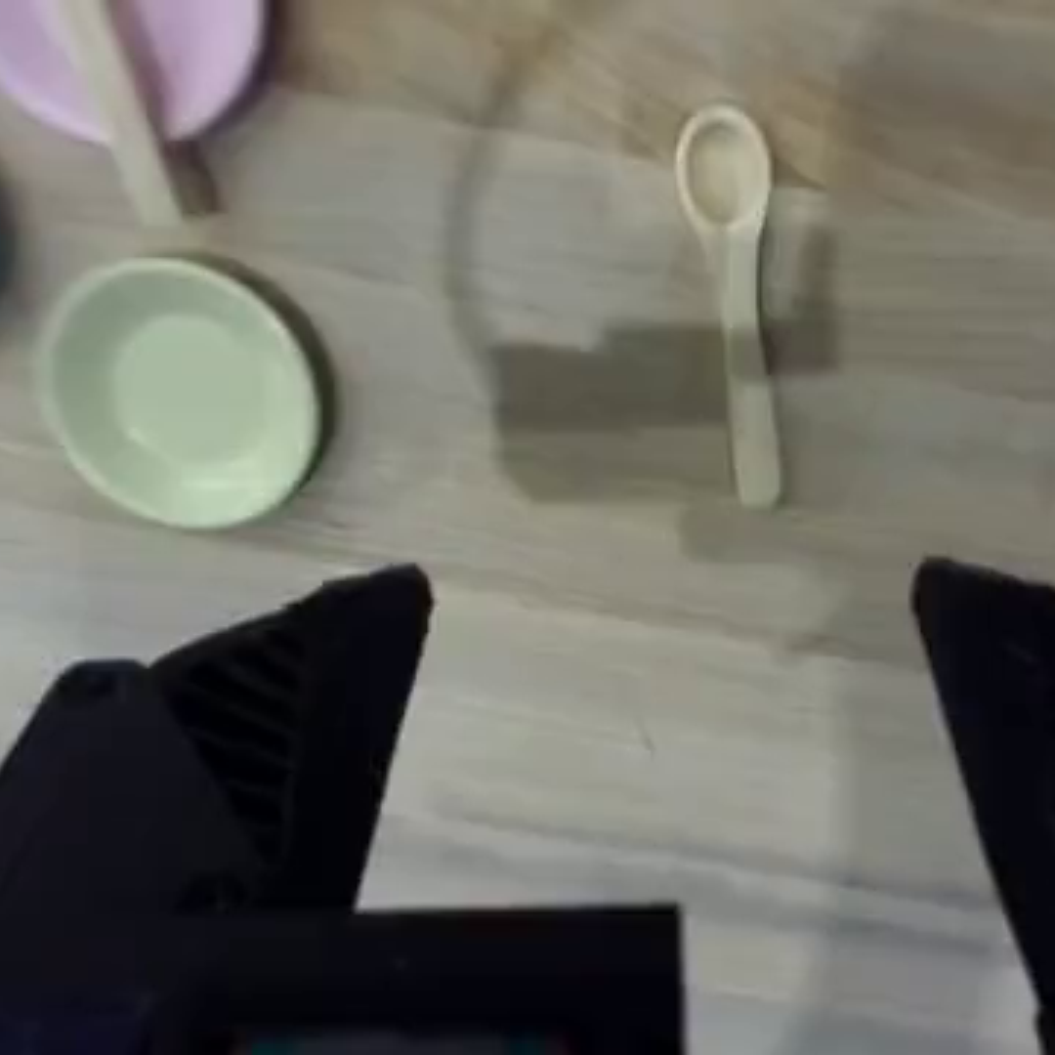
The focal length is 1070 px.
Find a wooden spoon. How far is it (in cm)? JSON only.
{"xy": [734, 279], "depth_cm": 29.0}
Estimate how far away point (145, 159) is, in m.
0.273
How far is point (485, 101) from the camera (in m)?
0.280
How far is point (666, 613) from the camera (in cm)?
33.3
